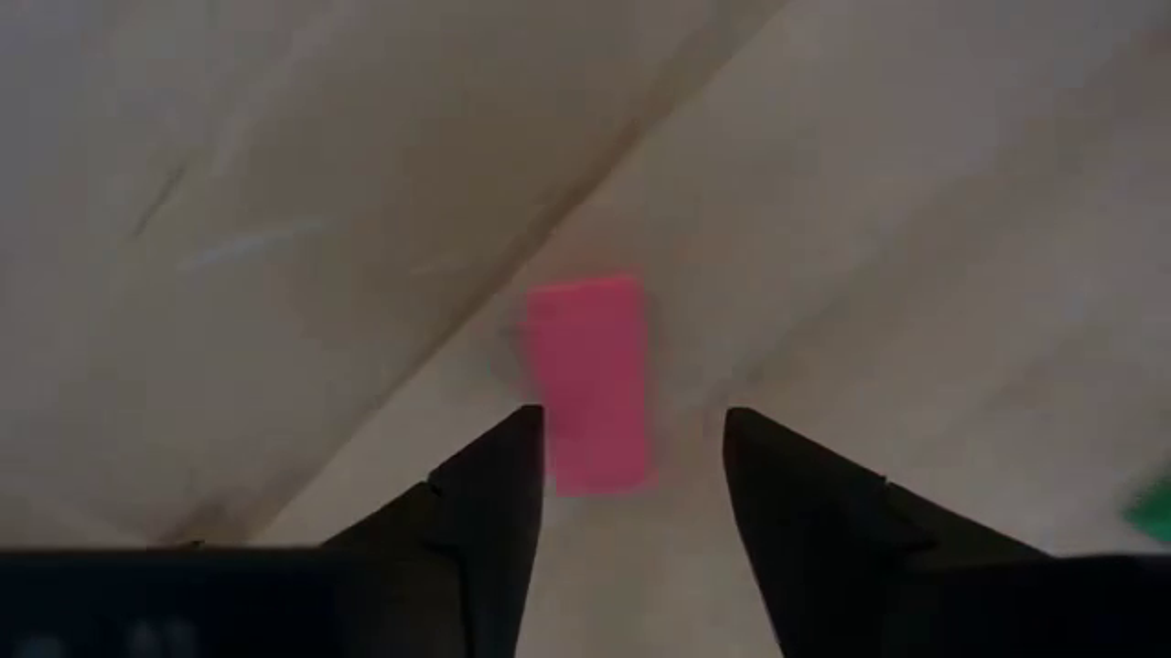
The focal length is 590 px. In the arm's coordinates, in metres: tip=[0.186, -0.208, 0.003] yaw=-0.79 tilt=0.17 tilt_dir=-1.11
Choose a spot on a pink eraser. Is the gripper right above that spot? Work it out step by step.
Pink eraser: at (590, 382)
Spot straight below the gripper: (631, 409)
Error right in the picture ≈ -0.009 m
Error up in the picture ≈ 0.007 m
Picture right, in the arm's axes = (cos(yaw), sin(yaw)) = (cos(-0.79), sin(-0.79)) = (0.704, -0.710)
Picture up, in the arm's axes = (-sin(yaw), cos(yaw)) = (0.710, 0.704)
Move = error right * picture right + error up * picture up = -0.009 * (0.704, -0.710) + 0.007 * (0.710, 0.704) = (-0.001, 0.011) m
Target = tip + move = (0.186, -0.208) + (-0.001, 0.011) = (0.185, -0.197) m
Length of the move = sqrt((-0.001)^2 + 0.011^2) = 0.011 m
Lined up (within 0.02 m)? 0.011 < 0.02, so yes
